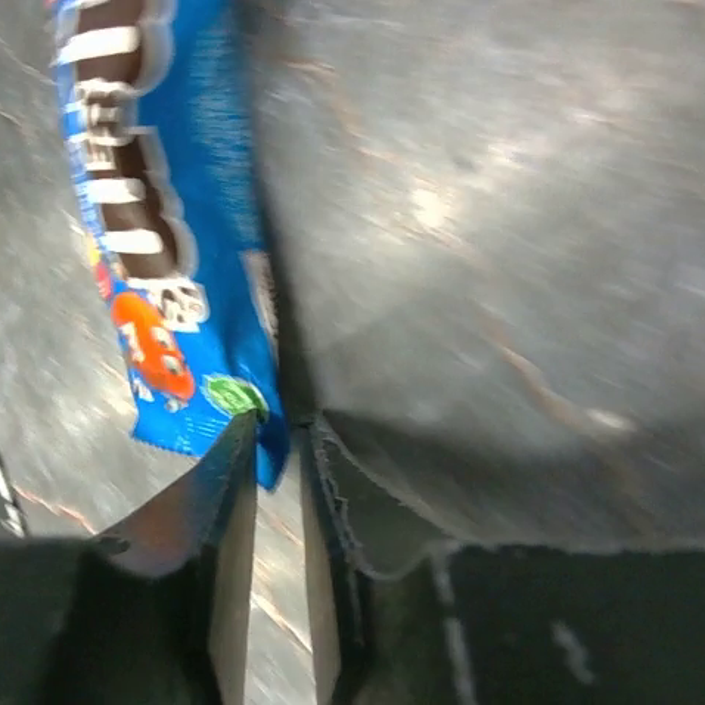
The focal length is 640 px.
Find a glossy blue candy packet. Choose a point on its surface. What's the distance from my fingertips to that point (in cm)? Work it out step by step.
Where the fingertips would meet: pixel (277, 425), depth ≈ 15.0 cm
Glossy blue candy packet: pixel (146, 64), depth ≈ 12.7 cm
Forward = object depth - fingertip depth = 12.7 - 15.0 = -2.3 cm
Right of the fingertips ≈ -2.6 cm
Down from the fingertips ≈ -7.4 cm
Total distance = sqrt(forward^2 + right^2 + down^2) = sqrt((-2.3)^2 + (-2.6)^2 + (-7.4)^2) = 8.2 cm
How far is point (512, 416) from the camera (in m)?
0.122
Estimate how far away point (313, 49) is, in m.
0.134
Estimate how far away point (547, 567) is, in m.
0.033
